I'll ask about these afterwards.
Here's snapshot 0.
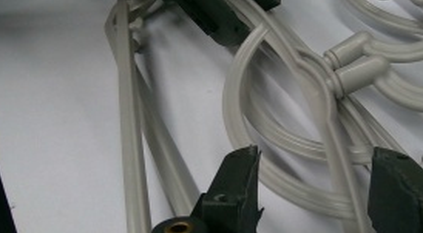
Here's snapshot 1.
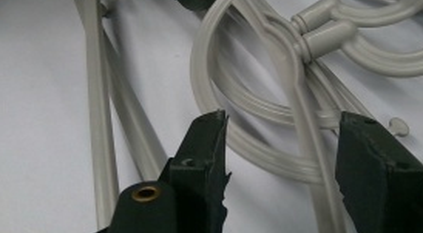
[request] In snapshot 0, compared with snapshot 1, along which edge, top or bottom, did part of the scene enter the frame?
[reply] top
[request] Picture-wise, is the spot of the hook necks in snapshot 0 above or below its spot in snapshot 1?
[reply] below
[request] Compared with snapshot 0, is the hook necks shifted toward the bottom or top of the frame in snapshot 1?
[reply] top
